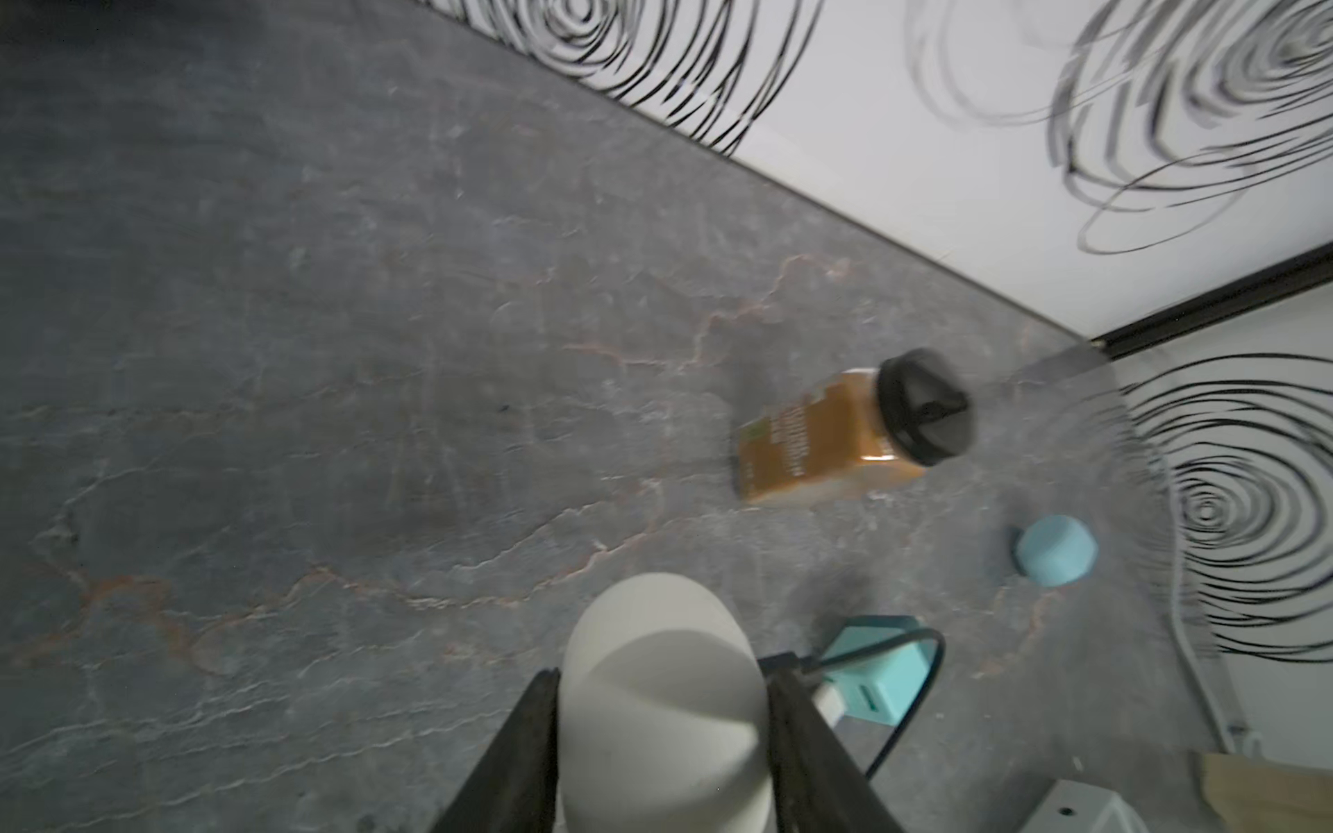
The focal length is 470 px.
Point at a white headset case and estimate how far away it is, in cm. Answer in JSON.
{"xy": [664, 707], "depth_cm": 8.0}
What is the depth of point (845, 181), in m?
0.410
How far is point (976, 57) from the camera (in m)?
0.331
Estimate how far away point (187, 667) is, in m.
0.137
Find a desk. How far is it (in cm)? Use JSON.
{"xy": [289, 362], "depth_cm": 17.3}
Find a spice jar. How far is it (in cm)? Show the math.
Position in the image: (814, 439)
Edge pixels: (733, 469), (970, 397)
Size in pixels = √((970 − 733)² + (469 − 397)²) = 248 px
Actual size ≈ 11.0 cm
Distance = focal length × actual size ÷ size in pixels = 470 × 11.0 ÷ 248 = 20.8 cm
